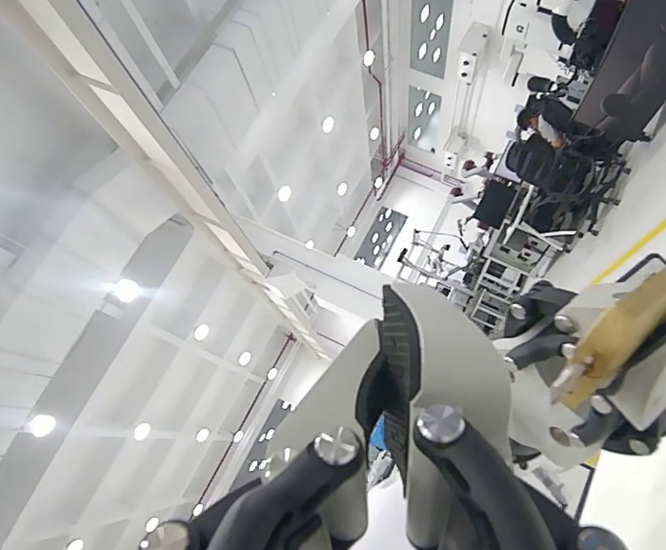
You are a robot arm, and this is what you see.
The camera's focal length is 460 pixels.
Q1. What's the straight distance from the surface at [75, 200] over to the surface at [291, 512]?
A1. It's about 4.23 meters.

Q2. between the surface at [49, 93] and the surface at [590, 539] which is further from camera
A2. The surface at [49, 93] is the farther one.

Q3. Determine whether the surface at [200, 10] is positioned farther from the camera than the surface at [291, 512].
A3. Yep

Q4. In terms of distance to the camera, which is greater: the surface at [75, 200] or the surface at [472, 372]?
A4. The surface at [75, 200].

